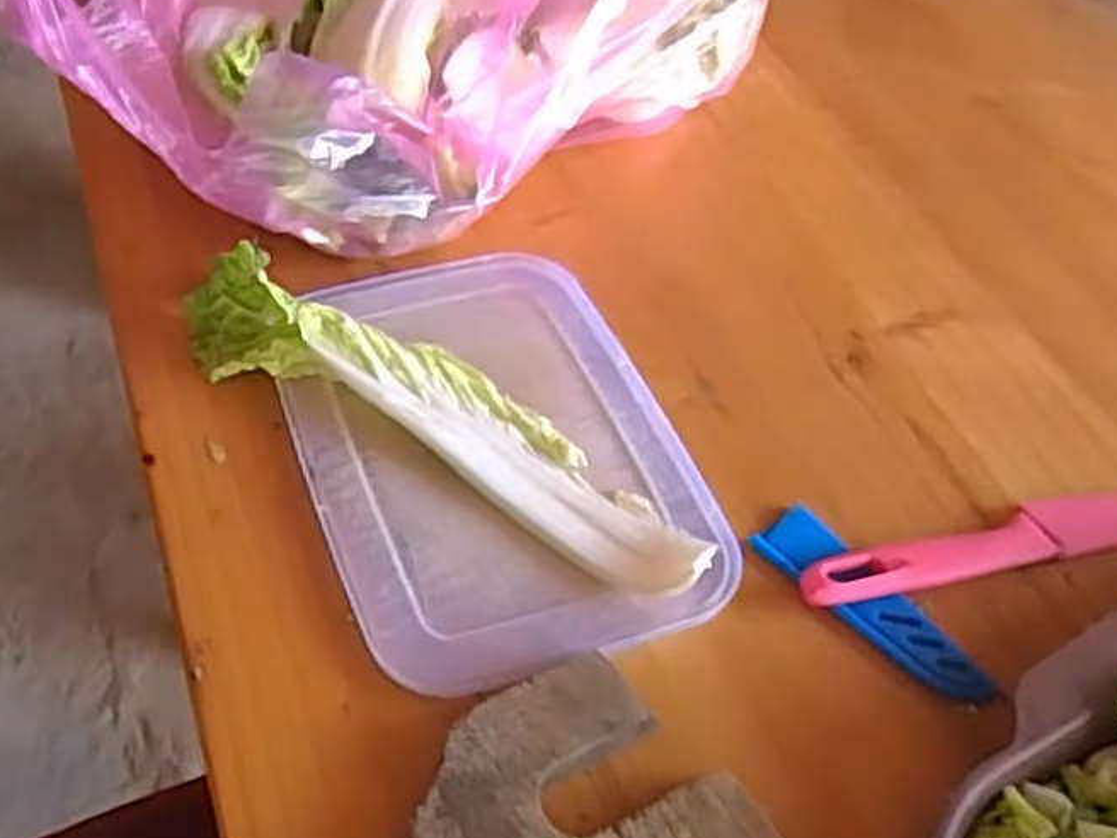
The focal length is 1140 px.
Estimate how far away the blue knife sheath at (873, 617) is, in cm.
39.1
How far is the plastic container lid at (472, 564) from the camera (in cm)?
43.9
